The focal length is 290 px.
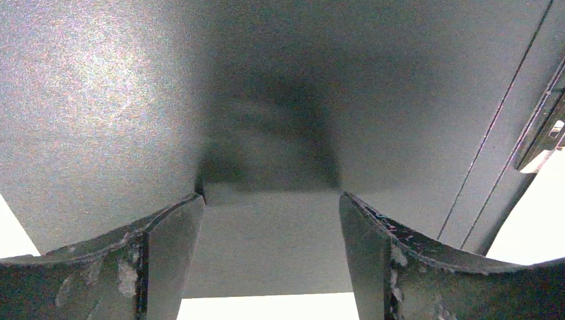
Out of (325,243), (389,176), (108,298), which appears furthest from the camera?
(325,243)

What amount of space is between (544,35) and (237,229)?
15.9cm

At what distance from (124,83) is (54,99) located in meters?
0.030

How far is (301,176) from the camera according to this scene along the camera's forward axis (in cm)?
14.3

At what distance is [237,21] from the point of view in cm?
10.2

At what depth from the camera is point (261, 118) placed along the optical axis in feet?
0.406

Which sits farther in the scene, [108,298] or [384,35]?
[384,35]

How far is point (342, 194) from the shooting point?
0.472 feet

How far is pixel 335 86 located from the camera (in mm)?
118

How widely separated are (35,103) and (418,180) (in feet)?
0.570

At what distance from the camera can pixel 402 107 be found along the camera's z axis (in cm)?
12.5

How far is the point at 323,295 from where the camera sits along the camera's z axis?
206mm

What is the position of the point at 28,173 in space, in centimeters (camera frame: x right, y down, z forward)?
(-11.7, 0.6, 13.2)

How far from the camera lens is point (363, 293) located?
0.104 meters

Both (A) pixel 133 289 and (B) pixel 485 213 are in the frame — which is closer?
(A) pixel 133 289

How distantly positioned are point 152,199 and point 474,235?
186 mm

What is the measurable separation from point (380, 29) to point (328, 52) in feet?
0.066

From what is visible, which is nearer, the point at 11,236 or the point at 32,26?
the point at 32,26

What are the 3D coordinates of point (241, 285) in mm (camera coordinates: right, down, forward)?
(-27, 83, 193)

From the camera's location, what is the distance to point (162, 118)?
121mm

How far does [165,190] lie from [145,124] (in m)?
0.036

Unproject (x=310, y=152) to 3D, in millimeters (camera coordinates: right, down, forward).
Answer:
(13, -4, 135)

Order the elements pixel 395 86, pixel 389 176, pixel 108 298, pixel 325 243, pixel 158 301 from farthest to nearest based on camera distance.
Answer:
pixel 325 243, pixel 389 176, pixel 395 86, pixel 158 301, pixel 108 298
